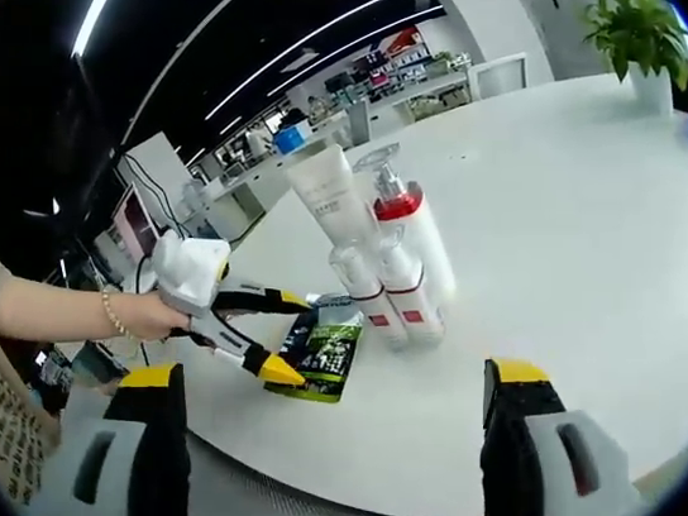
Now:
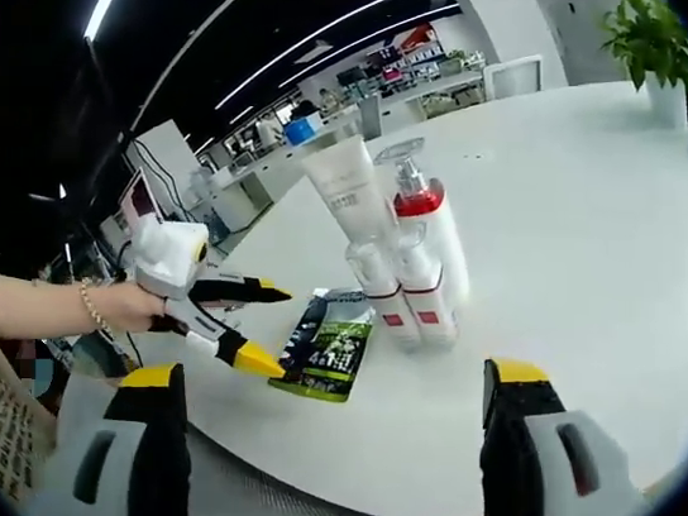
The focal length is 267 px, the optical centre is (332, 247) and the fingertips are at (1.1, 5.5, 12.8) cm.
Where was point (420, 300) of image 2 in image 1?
[403, 299]
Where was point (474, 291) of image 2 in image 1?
[460, 289]
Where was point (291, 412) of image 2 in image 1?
[286, 414]
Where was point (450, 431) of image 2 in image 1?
[441, 427]
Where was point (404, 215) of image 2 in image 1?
[384, 219]
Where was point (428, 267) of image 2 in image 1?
[408, 267]
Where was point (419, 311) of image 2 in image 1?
[403, 311]
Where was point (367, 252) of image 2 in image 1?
[349, 255]
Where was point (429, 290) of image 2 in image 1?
[411, 289]
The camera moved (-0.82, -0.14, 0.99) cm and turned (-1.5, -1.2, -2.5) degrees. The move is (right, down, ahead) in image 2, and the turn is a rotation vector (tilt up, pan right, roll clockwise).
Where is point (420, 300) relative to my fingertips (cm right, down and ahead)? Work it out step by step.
Same point in image 1: (403, 299)
Lens distortion: too large to triangulate
Estimated depth: about 18.5 cm
Right of the camera: about 6.4 cm
Down from the camera: about 3.9 cm
From the fingertips = (right, down, depth) - fingertips = (6.4, 3.9, 18.5) - (1.1, 5.5, 12.8) = (5.3, -1.6, 5.7) cm
Would closing now pinch that exact spot? no
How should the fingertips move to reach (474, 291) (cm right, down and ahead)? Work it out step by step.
Same point in image 1: (460, 289)
Lens distortion: too large to triangulate
Estimated depth: about 24.5 cm
Right of the camera: about 14.7 cm
Down from the camera: about 4.5 cm
From the fingertips = (right, down, depth) - fingertips = (14.7, 4.5, 24.5) - (1.1, 5.5, 12.8) = (13.6, -1.0, 11.7) cm
Would closing now pinch that exact spot? no
